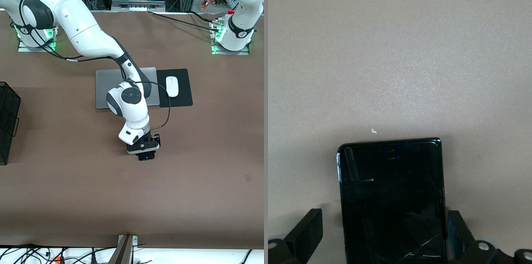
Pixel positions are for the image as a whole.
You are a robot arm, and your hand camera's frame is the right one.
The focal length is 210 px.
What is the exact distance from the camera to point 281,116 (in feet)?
0.50

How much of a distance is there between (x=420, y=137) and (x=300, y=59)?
0.10m

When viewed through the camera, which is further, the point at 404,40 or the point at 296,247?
the point at 404,40

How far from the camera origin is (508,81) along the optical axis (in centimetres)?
15.0

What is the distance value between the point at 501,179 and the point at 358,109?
11.4cm

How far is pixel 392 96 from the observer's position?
151 millimetres

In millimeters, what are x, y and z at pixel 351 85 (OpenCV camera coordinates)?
(-34, -33, 150)

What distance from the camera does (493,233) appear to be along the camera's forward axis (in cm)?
15.6

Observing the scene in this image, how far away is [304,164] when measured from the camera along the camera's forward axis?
153 millimetres

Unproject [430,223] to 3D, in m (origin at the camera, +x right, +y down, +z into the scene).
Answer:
(0.020, 0.063, 0.145)

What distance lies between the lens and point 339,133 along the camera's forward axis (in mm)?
152

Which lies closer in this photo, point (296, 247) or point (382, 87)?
point (296, 247)

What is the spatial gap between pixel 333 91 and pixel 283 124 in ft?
0.14

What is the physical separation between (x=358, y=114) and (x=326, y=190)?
60 mm

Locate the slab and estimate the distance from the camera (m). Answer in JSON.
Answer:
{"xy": [392, 186], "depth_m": 0.143}

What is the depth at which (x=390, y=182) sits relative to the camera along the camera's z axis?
0.14 meters

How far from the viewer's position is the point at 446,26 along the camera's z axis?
148 millimetres
